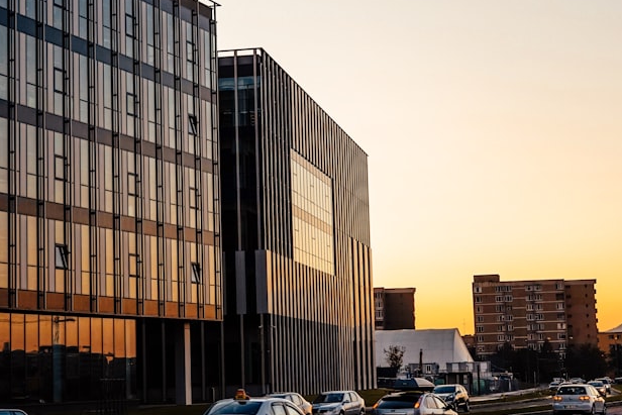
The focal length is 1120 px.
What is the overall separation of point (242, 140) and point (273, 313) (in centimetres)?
1189

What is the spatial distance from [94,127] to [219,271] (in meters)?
14.5

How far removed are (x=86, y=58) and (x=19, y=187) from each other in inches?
335

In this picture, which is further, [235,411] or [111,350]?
[111,350]

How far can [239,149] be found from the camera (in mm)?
75685

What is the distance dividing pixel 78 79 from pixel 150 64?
7063 mm

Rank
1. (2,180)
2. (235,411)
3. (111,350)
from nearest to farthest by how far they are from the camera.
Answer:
(235,411) < (2,180) < (111,350)

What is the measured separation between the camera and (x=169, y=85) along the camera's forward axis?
6110 centimetres

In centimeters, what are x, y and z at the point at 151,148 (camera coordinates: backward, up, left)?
(-5882, 309, 838)

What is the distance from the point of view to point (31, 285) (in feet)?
160

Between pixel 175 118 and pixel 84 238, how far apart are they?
37.6ft

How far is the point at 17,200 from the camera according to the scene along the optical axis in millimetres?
47929

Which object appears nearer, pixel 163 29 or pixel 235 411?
pixel 235 411

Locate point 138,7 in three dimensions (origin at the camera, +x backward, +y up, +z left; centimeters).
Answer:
(-5868, 1053, 907)

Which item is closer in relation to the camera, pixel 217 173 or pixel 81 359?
pixel 81 359

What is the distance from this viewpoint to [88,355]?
54042mm

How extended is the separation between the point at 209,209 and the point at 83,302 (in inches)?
551

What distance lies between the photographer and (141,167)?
190ft

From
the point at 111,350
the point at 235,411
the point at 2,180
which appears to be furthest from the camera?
the point at 111,350

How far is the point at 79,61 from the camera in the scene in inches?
2091

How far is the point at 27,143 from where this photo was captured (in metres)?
49.0

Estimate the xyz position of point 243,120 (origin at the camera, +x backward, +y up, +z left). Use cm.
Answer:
(-7596, 591, 457)

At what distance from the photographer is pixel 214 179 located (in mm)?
65350
